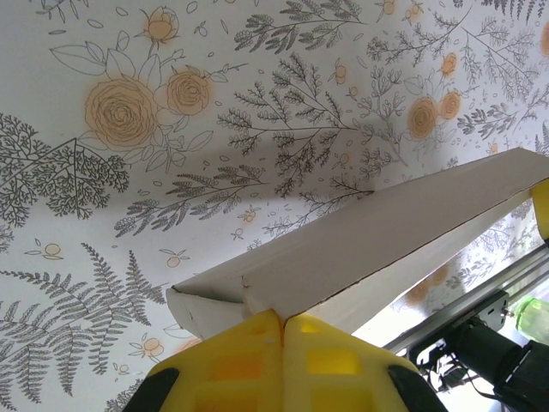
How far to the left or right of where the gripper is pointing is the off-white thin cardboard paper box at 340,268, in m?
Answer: From here, 0.021 meters to the right.
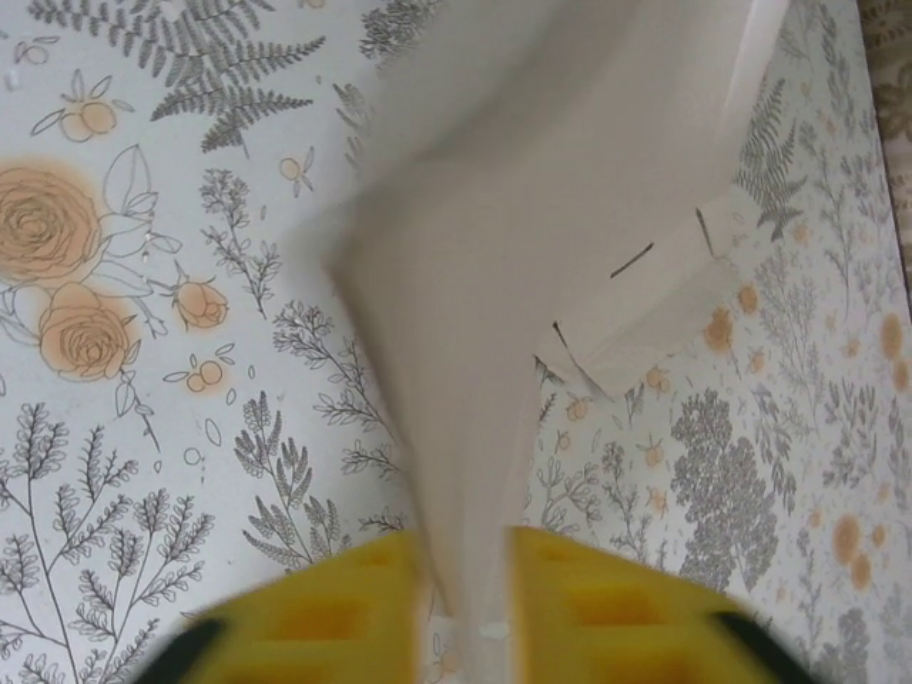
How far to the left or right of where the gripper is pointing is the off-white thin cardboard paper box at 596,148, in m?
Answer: From here, 0.076 meters to the right.
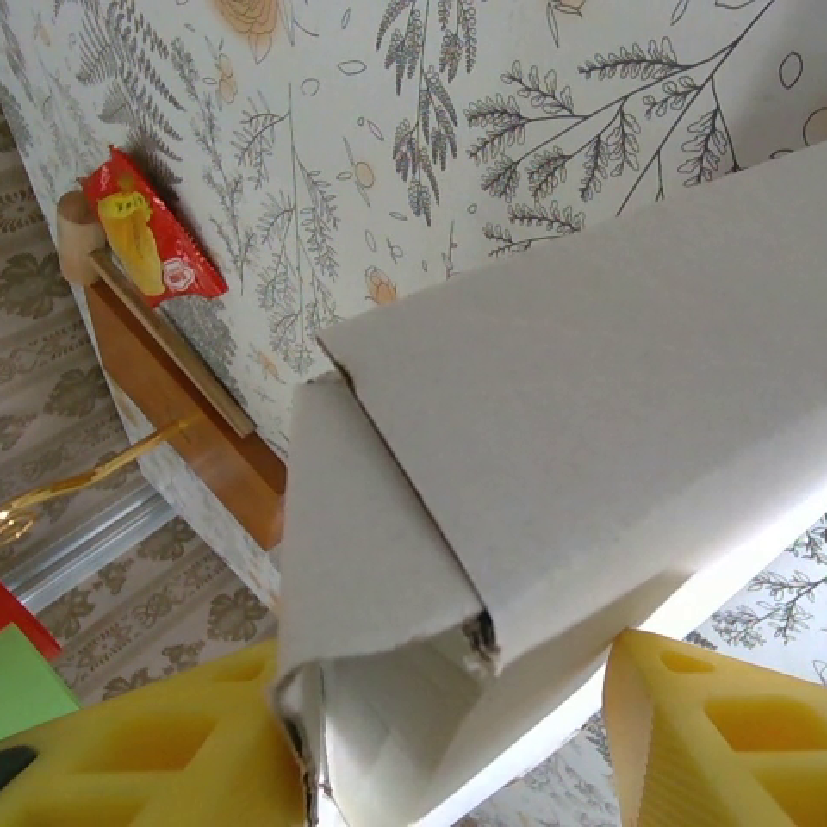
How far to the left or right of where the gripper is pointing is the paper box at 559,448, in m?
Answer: From here, 0.010 meters to the right.
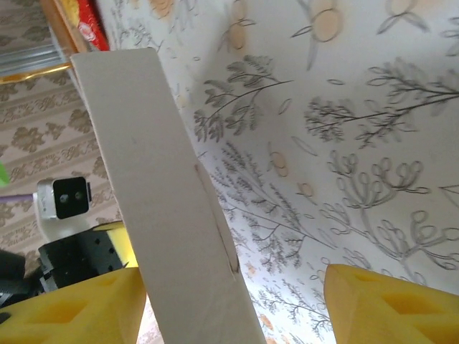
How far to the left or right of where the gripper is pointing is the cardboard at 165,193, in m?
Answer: From here, 0.022 meters to the left.
